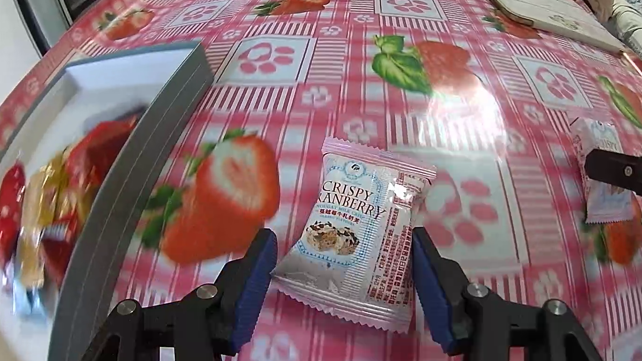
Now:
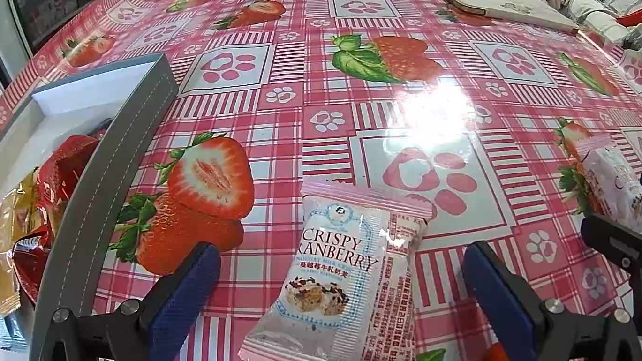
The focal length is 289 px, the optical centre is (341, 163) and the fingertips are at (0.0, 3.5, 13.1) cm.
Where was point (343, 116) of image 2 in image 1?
[376, 128]
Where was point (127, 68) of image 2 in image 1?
[163, 53]
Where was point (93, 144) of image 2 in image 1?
[125, 133]
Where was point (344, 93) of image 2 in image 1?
[380, 101]
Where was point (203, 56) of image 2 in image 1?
[241, 44]
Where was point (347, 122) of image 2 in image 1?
[380, 134]
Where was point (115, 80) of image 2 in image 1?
[151, 64]
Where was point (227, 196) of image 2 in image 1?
[253, 197]
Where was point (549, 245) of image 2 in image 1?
[555, 287]
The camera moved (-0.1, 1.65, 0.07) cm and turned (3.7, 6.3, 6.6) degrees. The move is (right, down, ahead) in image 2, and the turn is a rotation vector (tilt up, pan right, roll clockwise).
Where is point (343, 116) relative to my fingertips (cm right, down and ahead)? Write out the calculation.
Match in image 1: (376, 128)
Lens distortion: small
Without the rotation = (376, 128) rotated by (-3.7, -6.3, -6.6) degrees = (341, 145)
Disparity in y = 145 - 116 = 29 px
Pixels from centre = 145 - 163 = -18 px
Depth = (focal length * move down - pixels from centre * move ahead) / disparity = (289 * 1.65 - (-18) * 0.07) / 29 = (476.85 - (-1.26)) / 29 = 478.11 / 29 = 16.5 cm
Right of the camera = (x - centre x) * depth / focal length = (343 - 341) * 16.5 / 289 = 0.1 cm
Down from the camera = (y - centre y) * depth / focal length = (116 - 163) * 16.5 / 289 = -2.7 cm
From the fingertips = (right, down, depth) - fingertips = (0.1, -2.7, 16.5) - (0.0, 3.5, 13.1) = (0.1, -6.2, 3.4) cm
Between the fingers? no
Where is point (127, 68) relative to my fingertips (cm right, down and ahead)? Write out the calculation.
Match in image 1: (163, 53)
Lens distortion: too large to triangulate
Estimated depth ≈ 17.0 cm
Right of the camera ≈ -16.6 cm
Down from the camera ≈ -7.3 cm
From the fingertips = (right, down, depth) - fingertips = (-16.6, -7.3, 17.0) - (0.0, 3.5, 13.1) = (-16.6, -10.8, 3.9) cm
Between the fingers? no
